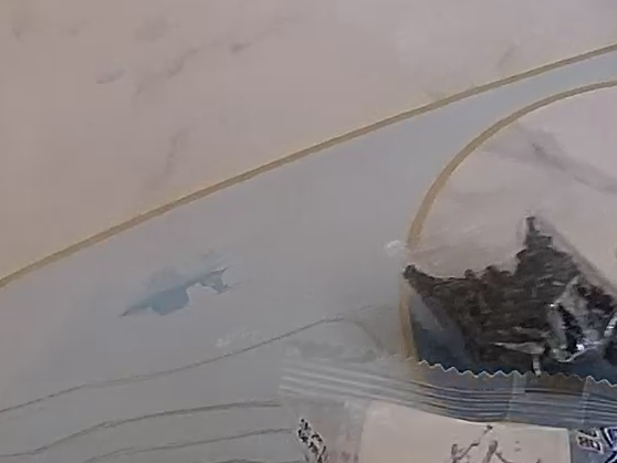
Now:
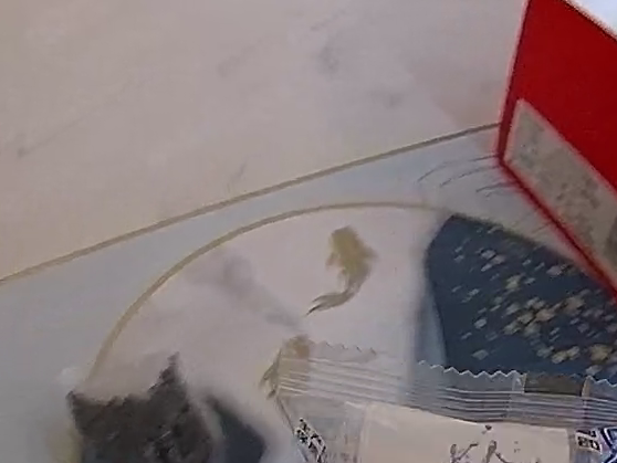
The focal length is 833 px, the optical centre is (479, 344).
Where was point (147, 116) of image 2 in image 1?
[378, 6]
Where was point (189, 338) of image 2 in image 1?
[524, 210]
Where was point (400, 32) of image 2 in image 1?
out of view
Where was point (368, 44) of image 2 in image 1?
out of view
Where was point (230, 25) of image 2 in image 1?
out of view
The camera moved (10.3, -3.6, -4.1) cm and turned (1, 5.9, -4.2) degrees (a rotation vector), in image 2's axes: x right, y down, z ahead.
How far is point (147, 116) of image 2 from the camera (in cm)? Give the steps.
Match in image 1: (378, 6)
Lens distortion: too large to triangulate
Depth by eye ≈ 40.5 cm
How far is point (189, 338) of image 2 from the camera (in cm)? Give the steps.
Match in image 1: (524, 210)
Lens distortion: too large to triangulate
Depth by eye ≈ 31.8 cm
